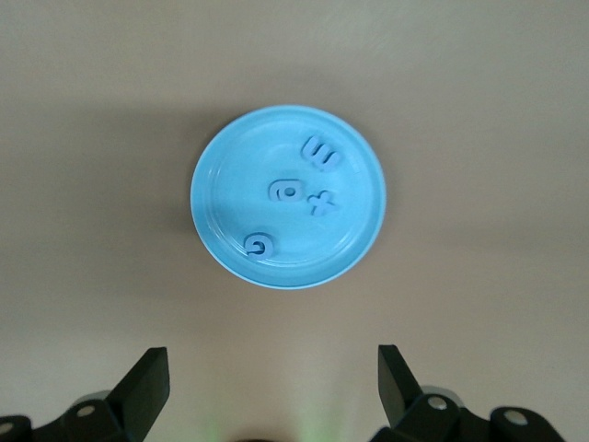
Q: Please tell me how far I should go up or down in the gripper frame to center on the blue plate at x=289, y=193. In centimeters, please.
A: up: 6.5 cm
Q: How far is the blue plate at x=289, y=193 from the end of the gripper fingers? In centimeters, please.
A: 23.0 cm
